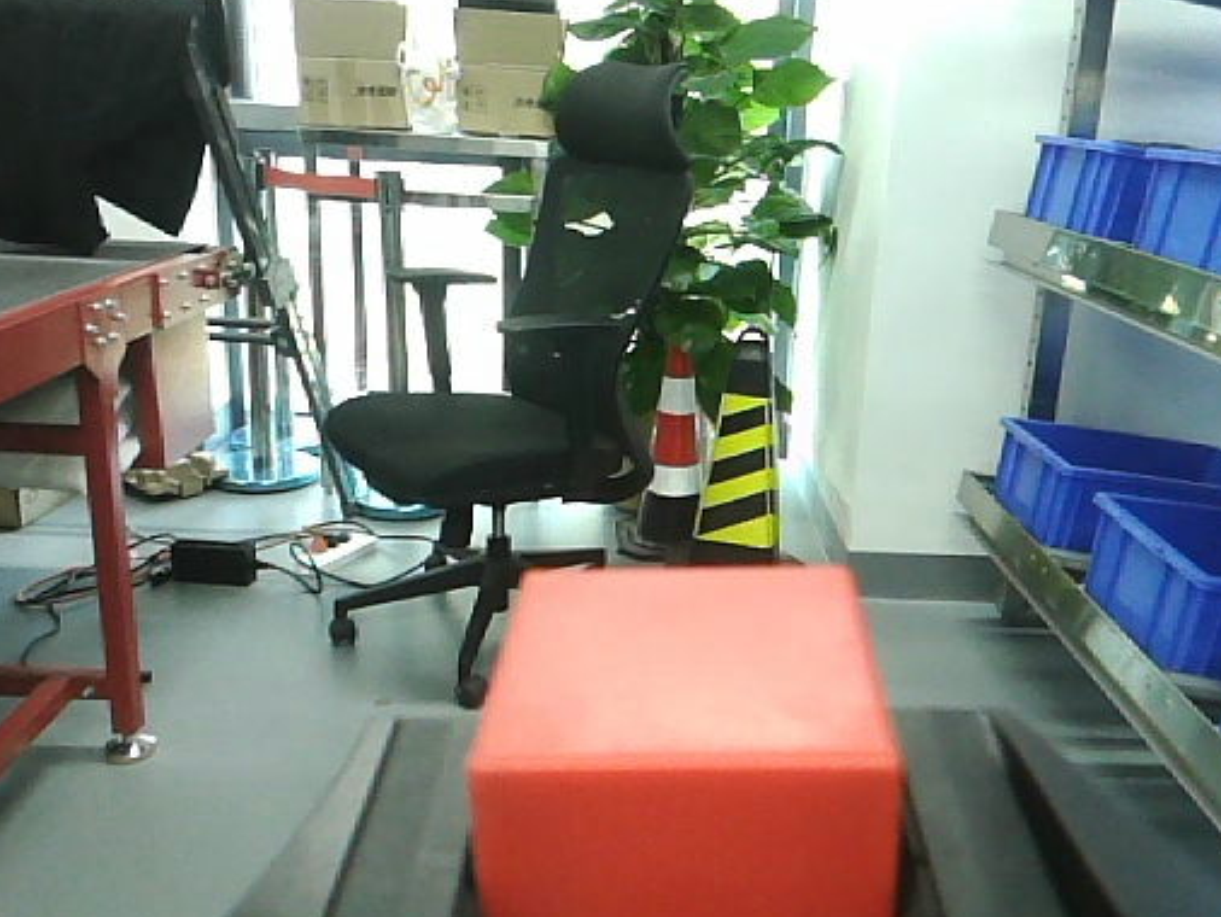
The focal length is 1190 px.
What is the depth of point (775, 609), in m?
0.099
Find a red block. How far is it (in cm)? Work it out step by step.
Location: (688, 771)
Endpoints: (474, 827), (899, 824)
Size in the image = sqrt((899 - 474)^2 + (827 - 824)^2) = 425 px
Physical size: about 3.0 cm
Depth = focal length * physical size / size in the image = 1190 * 3.0 / 425 = 8.4 cm
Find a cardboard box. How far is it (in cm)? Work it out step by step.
Location: (346, 37)
Endpoints: (352, 1), (352, 126)
Size in the image = 126 - 1 = 125 px
Physical size: about 28.6 cm
Depth = focal length * physical size / size in the image = 1190 * 28.6 / 125 = 272.3 cm
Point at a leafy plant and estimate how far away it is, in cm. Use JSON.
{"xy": [749, 73], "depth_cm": 288.3}
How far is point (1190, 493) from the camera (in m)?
2.048
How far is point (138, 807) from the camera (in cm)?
184.6
